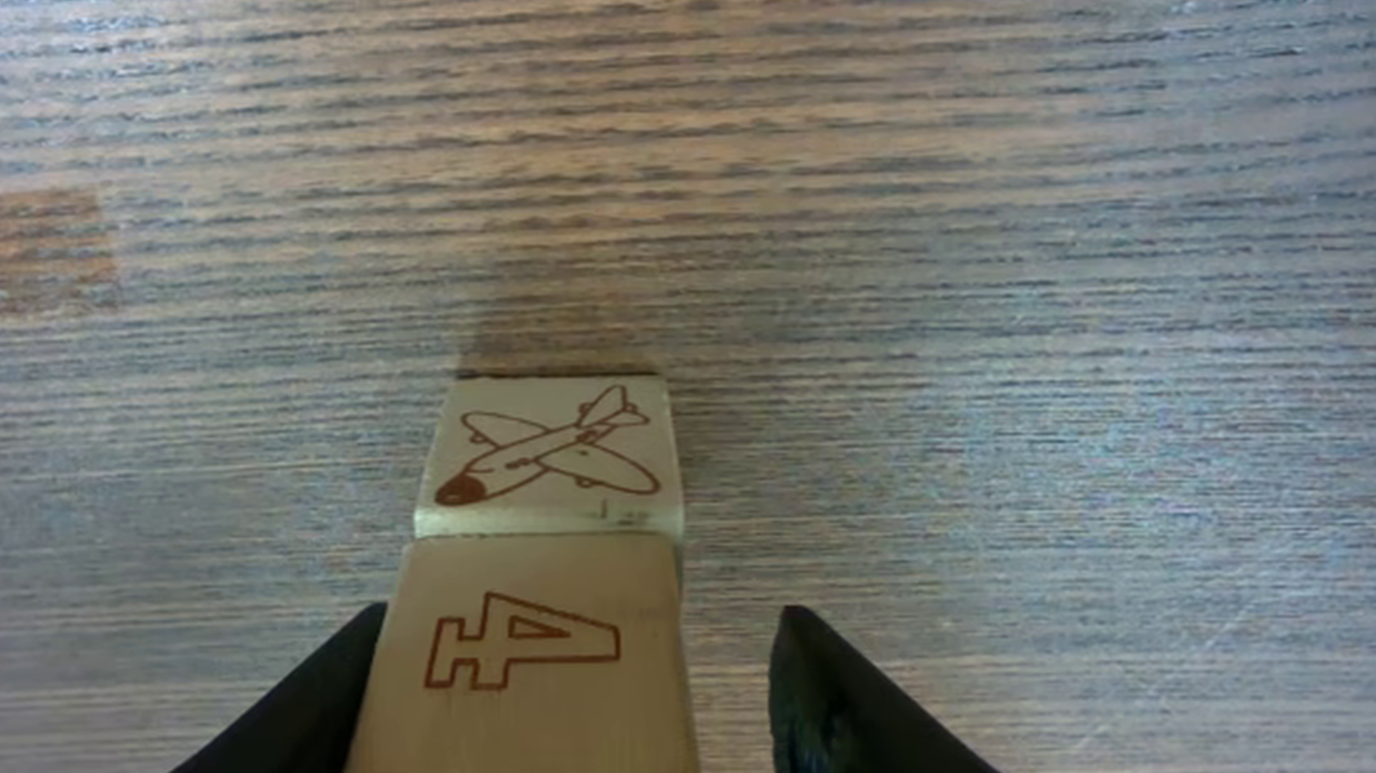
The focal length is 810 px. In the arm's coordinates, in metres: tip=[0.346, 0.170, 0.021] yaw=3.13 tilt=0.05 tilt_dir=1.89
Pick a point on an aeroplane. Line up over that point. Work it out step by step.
Aeroplane: pixel (546, 454)
Spot straight below the gripper: (586, 476)
Error right in the image ≈ -0.005 m
Error up in the image ≈ 0.018 m
Image right, in the arm's axes = (cos(yaw), sin(yaw)) = (cos(3.13), sin(3.13)) = (-1.000, 0.012)
Image up, in the arm's axes = (-sin(yaw), cos(yaw)) = (-0.012, -1.000)
Move = error right × image right + error up × image up = -0.005 × (-1.000, 0.012) + 0.018 × (-0.012, -1.000) = (0.005, -0.018) m
New position = tip + move = (0.346, 0.170) + (0.005, -0.018) = (0.351, 0.152) m
Length of the move = √(0.005² + (-0.018)²) = 0.019 m
Lined up already (within 0.02 m)? 0.019 < 0.02, so yes
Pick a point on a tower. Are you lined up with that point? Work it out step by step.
Tower: pixel (536, 561)
Spot straight below the gripper: (586, 476)
Error right in the image ≈ -0.005 m
Error up in the image ≈ 0.015 m (measured parallel to the ground, though from here the point appears below the landing spot)
Image right, in the arm's axes = (cos(yaw), sin(yaw)) = (cos(3.13), sin(3.13)) = (-1.000, 0.012)
Image up, in the arm's axes = (-sin(yaw), cos(yaw)) = (-0.012, -1.000)
Move = error right × image right + error up × image up = -0.005 × (-1.000, 0.012) + 0.015 × (-0.012, -1.000) = (0.005, -0.015) m
New position = tip + move = (0.346, 0.170) + (0.005, -0.015) = (0.351, 0.155) m
Length of the move = √(0.005² + (-0.015)²) = 0.016 m
Lined up (within 0.02 m)? 0.016 < 0.02, so yes
